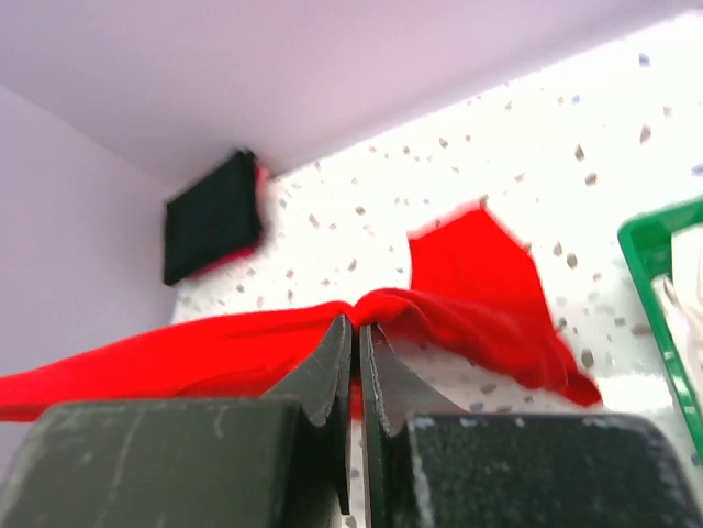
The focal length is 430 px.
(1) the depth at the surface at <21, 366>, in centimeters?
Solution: 72.7 cm.
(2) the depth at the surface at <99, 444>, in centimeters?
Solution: 3.1 cm.
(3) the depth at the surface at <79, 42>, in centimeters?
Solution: 68.3 cm.
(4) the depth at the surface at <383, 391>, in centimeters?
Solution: 8.1 cm.
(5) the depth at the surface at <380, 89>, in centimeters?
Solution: 73.5 cm.
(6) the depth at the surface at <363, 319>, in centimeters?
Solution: 13.9 cm.
